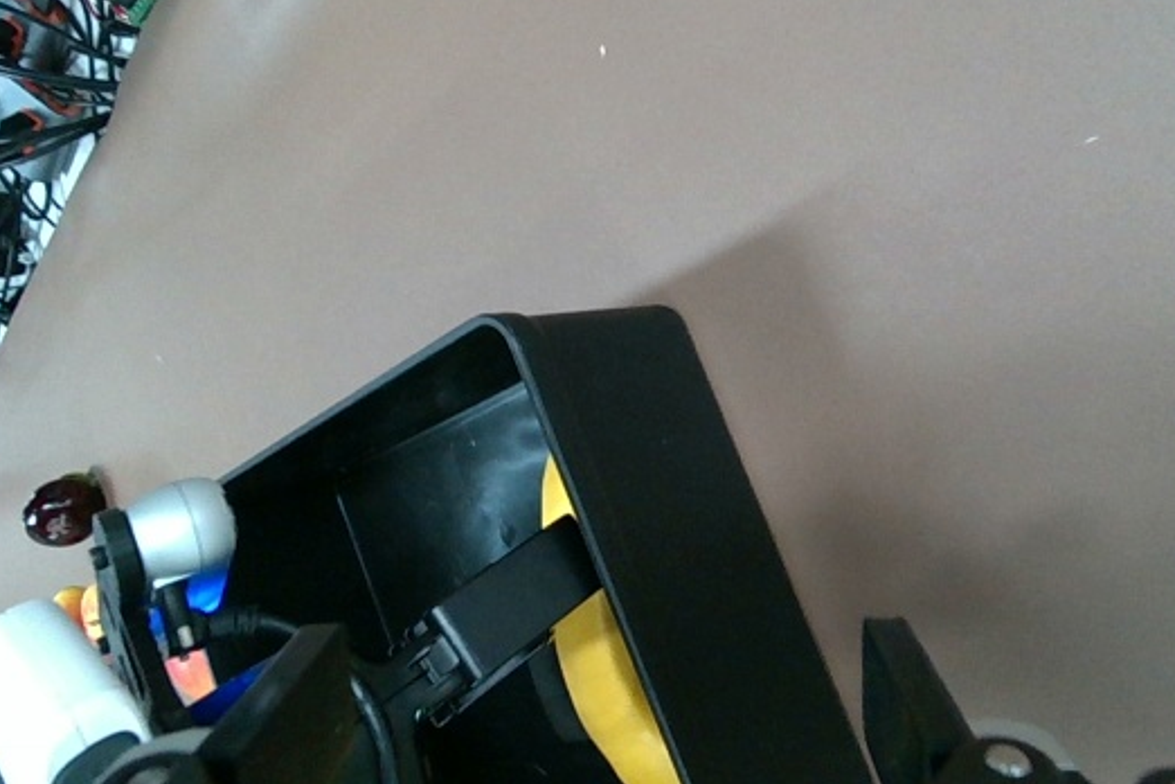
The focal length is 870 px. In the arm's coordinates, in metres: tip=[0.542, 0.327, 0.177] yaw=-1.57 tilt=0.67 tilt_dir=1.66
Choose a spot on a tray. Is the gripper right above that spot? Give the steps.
Tray: at (660, 521)
Where the gripper would land: (949, 419)
Gap right in the image ≈ -0.078 m
Gap up in the image ≈ -0.034 m
Image right, in the arm's axes = (cos(yaw), sin(yaw)) = (cos(-1.57), sin(-1.57)) = (0.001, -1.000)
Image up, in the arm's axes = (-sin(yaw), cos(yaw)) = (1.000, 0.001)
Move = gap right · image right + gap up · image up = -0.078 · (0.001, -1.000) + (-0.034) · (1.000, 0.001) = (-0.034, 0.078) m
Target = tip + move = (0.542, 0.327) + (-0.034, 0.078) = (0.508, 0.405) m
Distance to move = √((-0.034)² + 0.078²) = 0.085 m
Lined up (within 0.02 m)? 0.085 ≥ 0.02, so no
